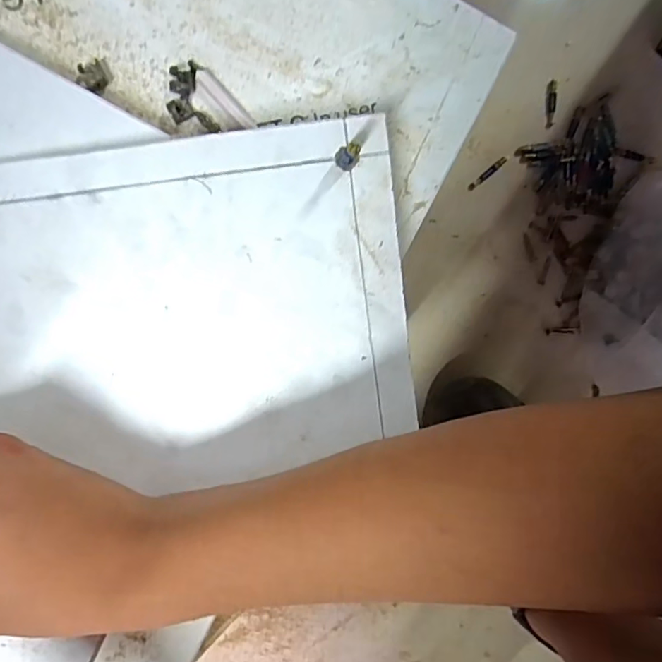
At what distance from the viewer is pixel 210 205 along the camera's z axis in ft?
0.89

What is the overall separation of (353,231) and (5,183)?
17.0 centimetres

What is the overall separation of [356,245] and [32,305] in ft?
0.54

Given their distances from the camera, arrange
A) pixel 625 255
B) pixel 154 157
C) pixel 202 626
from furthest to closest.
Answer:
pixel 625 255 → pixel 202 626 → pixel 154 157

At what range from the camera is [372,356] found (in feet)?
0.94

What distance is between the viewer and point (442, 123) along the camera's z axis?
30.5 centimetres

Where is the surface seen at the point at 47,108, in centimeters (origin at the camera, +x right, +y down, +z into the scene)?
(-14.3, -11.3, 27.6)

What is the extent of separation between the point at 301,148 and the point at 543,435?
0.569 ft

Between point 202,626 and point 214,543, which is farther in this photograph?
point 202,626

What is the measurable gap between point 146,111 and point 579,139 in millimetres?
404

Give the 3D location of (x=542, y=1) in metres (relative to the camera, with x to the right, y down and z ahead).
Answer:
(0.189, -0.296, 0.489)

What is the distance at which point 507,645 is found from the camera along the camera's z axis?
0.60 meters

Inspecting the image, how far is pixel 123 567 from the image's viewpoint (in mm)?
221

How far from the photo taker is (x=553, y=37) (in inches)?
19.63

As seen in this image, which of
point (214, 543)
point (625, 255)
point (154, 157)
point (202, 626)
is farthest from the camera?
point (625, 255)

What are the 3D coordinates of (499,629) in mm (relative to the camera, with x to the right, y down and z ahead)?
(179, 319, 582)

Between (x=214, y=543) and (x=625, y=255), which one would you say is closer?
(x=214, y=543)

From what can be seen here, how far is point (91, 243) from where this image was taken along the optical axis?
269 mm

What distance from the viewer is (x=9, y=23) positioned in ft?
0.94

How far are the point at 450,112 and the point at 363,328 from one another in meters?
0.13

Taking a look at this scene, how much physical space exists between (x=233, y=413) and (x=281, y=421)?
0.03 metres

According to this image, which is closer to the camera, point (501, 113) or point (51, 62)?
point (51, 62)

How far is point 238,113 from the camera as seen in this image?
0.971 ft
